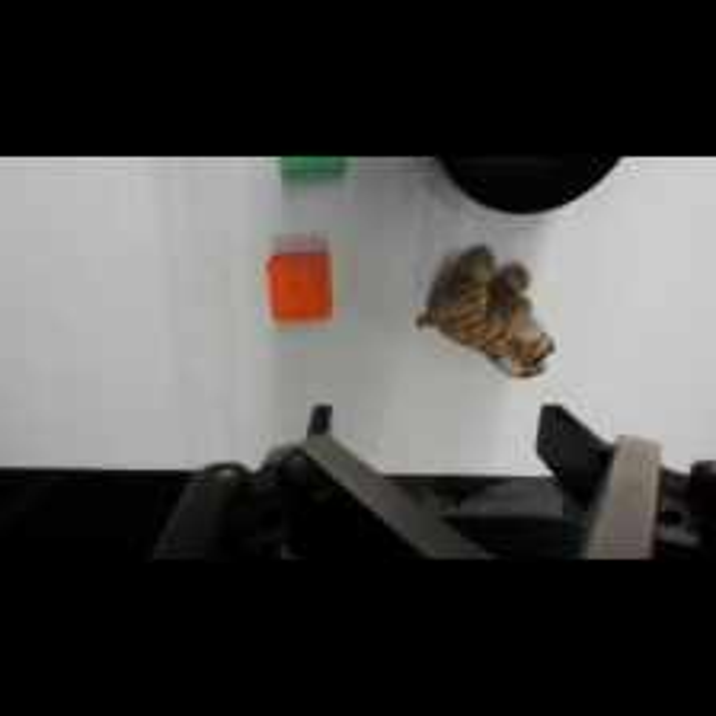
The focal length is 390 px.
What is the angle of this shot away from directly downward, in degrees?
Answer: 22
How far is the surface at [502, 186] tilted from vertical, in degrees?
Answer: 32
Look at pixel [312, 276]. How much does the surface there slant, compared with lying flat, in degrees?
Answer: 4
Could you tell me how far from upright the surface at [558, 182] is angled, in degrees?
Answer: 26
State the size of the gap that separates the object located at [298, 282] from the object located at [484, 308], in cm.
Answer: 9.6
